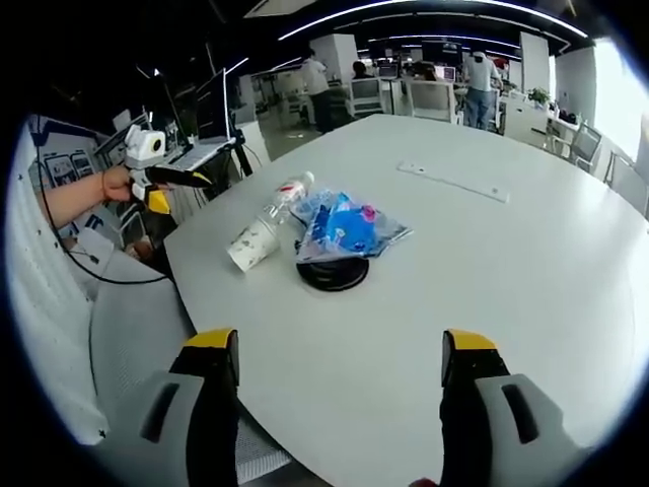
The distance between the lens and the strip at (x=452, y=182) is 44 centimetres.
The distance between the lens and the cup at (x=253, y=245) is 33 centimetres.
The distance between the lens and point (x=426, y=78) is 156 centimetres.
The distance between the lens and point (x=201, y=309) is 30 centimetres.
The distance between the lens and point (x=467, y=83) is 167 centimetres.
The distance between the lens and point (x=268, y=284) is 33 centimetres.
